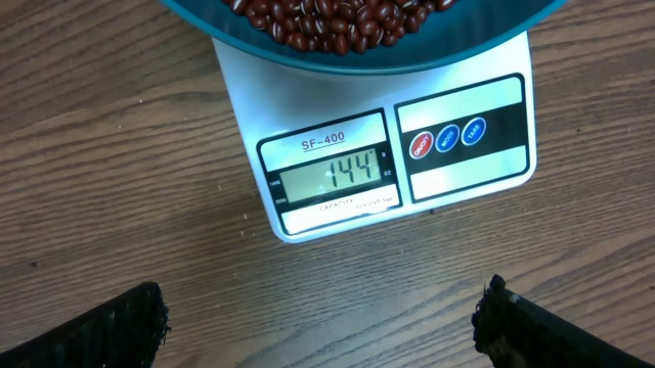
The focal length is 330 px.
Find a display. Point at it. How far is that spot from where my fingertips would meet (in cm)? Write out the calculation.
Where the fingertips would meet: at (325, 302), depth ≈ 9.5 cm
Display: at (349, 170), depth ≈ 17.9 cm
Forward = object depth − fingertip depth = 17.9 − 9.5 = 8.4 cm
Right of the fingertips ≈ 1.2 cm
Down from the fingertips ≈ -4.2 cm
Distance = √(forward² + right² + down²) = √(8.4² + 1.2² + (-4.2)²) = 9.5 cm
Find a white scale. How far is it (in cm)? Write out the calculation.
Location: (374, 148)
Opposite edges: (244, 141), (534, 135)
Span in pixels = √((534 − 244)² + (141 − 135)²) = 290 px
Real span ≈ 15.5 cm
Distance from the camera = focal length × real span / span in pixels = 330 × 15.5 / 290 = 17.6 cm
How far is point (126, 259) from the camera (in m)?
0.202
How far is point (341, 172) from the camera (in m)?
0.179
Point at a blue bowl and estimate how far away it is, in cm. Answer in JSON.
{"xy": [483, 32], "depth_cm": 9.8}
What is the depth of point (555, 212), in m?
0.206
